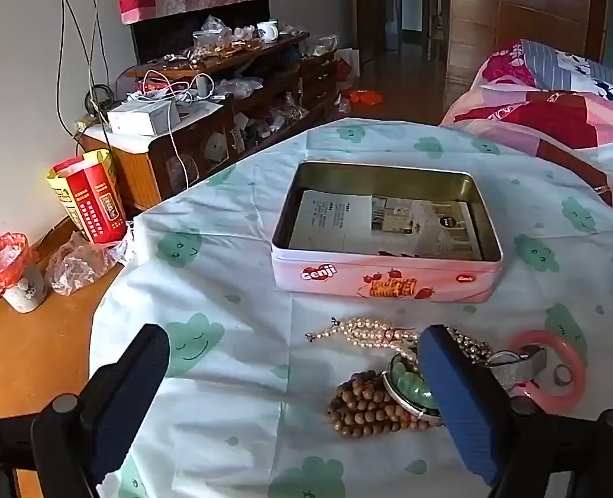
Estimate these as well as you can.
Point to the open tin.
(386, 264)
